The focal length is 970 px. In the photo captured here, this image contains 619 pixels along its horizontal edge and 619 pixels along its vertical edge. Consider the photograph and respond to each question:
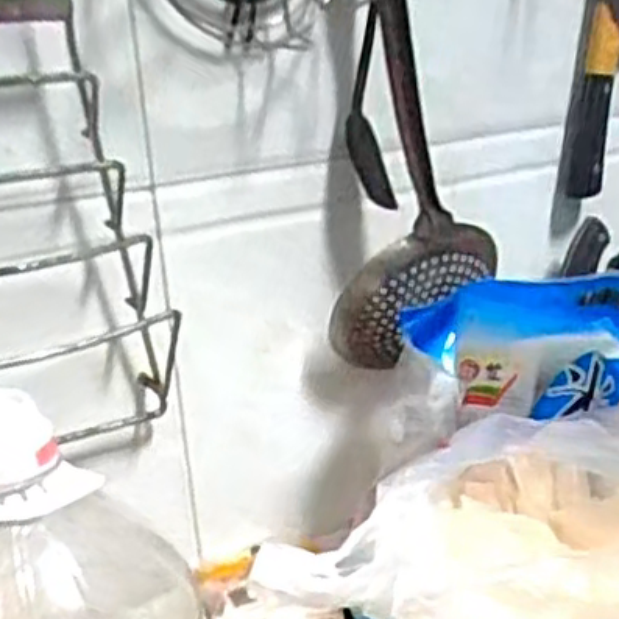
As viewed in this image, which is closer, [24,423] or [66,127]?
[24,423]

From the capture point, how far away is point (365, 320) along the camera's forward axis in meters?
0.692

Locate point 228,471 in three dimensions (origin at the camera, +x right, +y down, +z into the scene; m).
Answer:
(-0.062, 0.123, 0.729)

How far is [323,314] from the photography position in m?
0.726

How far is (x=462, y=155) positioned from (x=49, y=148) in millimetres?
328

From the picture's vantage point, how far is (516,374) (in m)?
0.710

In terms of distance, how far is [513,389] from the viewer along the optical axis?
0.733 metres

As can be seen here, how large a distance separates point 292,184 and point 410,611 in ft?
1.186

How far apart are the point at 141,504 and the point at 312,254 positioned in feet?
0.711

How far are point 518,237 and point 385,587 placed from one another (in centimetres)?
47.3

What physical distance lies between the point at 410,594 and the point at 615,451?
223mm

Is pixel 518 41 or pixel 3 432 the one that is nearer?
pixel 3 432

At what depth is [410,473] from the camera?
527mm

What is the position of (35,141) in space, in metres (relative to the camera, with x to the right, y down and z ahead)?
(-0.159, -0.095, 0.590)

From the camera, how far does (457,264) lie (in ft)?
2.234

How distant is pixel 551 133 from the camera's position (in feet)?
2.647

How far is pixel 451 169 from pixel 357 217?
113 millimetres

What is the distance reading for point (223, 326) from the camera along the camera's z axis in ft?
2.305

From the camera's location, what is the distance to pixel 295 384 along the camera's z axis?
74.2cm

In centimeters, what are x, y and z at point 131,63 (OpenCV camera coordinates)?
(-10.4, -14.3, 60.3)

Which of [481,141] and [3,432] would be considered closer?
[3,432]

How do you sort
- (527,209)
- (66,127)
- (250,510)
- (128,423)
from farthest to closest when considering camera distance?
(527,209) → (250,510) → (128,423) → (66,127)

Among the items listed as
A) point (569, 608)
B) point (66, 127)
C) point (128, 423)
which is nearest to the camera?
point (569, 608)
